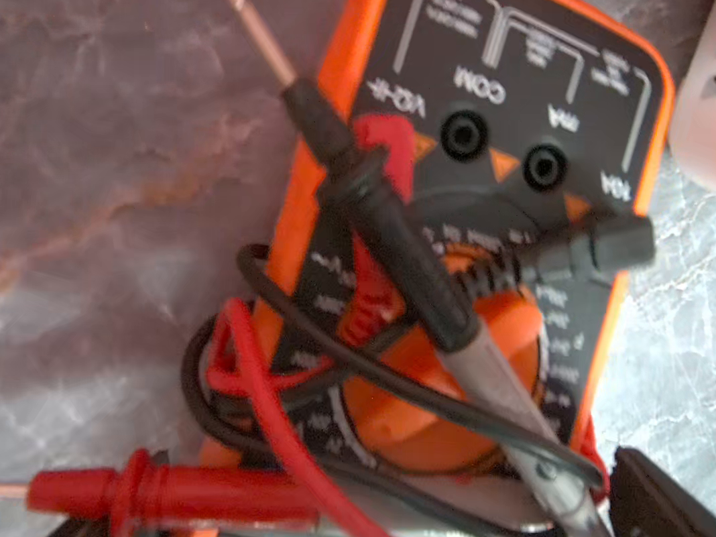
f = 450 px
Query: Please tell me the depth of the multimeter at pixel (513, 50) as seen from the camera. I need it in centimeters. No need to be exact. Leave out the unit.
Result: 8
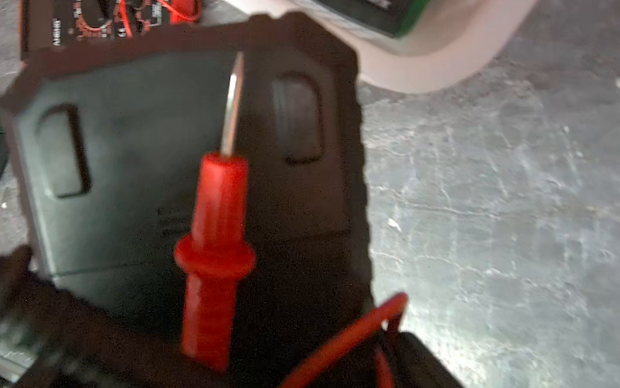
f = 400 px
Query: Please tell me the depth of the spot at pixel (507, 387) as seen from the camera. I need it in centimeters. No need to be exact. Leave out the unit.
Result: 28
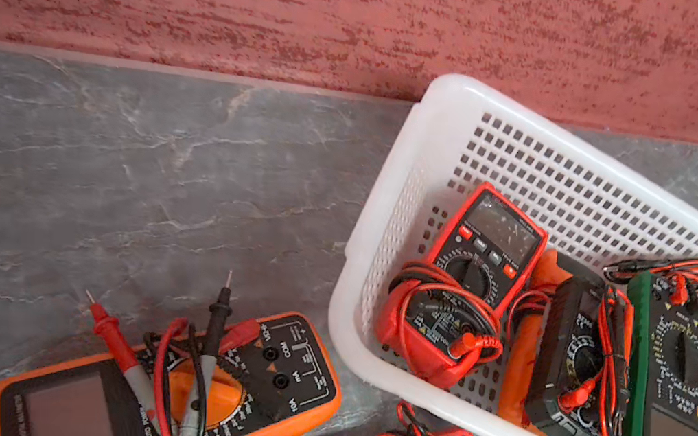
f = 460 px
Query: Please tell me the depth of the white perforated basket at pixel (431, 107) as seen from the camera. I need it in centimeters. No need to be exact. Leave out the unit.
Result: 36
